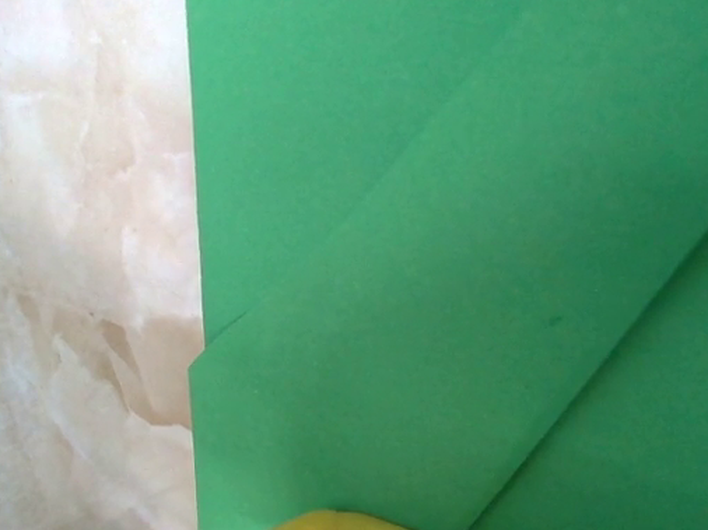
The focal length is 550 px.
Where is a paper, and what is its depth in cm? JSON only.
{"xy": [393, 378], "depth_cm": 7.6}
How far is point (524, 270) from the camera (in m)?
0.062
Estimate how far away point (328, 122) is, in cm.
7.2
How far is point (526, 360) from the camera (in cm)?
6.5
